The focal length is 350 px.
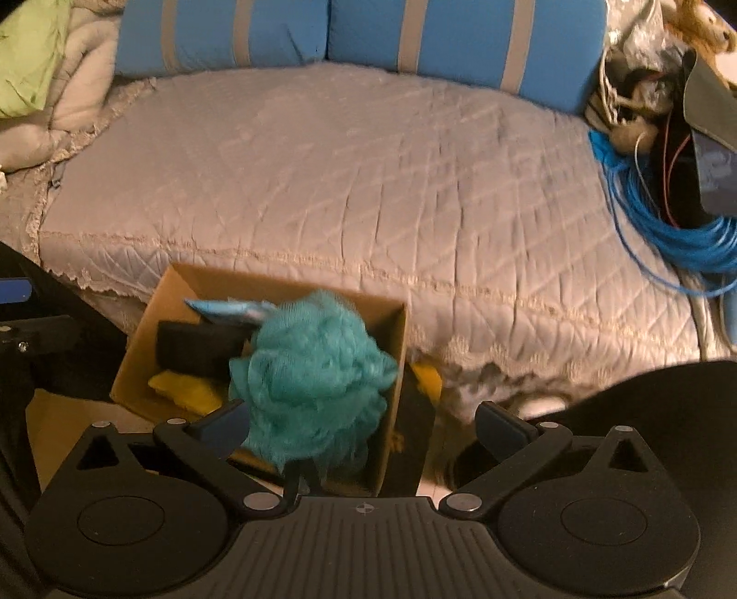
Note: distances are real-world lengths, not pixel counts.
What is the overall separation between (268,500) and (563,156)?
0.609 meters

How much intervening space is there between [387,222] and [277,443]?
10.11 inches

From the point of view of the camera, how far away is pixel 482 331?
0.348 metres

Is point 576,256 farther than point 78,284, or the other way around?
point 78,284

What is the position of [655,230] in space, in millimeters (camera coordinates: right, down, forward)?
(434, -133, 366)

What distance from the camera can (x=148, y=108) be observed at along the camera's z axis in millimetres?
543

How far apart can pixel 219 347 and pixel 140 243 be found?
231 millimetres

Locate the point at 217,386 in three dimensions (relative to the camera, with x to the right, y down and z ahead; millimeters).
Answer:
(-132, 60, 287)

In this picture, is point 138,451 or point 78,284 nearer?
point 138,451

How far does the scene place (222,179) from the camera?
400 mm

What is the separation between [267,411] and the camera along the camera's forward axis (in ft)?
0.645

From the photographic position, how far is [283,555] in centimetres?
4.5

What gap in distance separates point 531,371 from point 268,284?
11.89 inches

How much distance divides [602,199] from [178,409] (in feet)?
2.023

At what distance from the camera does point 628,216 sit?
39.8 centimetres

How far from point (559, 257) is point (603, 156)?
1.081 feet

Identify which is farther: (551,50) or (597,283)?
(551,50)

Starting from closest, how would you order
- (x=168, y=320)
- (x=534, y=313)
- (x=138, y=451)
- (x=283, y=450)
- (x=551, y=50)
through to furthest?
(x=138, y=451) → (x=283, y=450) → (x=168, y=320) → (x=534, y=313) → (x=551, y=50)

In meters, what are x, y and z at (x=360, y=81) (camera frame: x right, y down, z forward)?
(-0.008, -0.463, 0.560)

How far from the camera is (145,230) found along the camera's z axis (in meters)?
0.375

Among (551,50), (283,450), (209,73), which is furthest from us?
(209,73)

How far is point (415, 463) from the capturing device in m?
0.349

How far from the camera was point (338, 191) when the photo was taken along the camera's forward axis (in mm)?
387
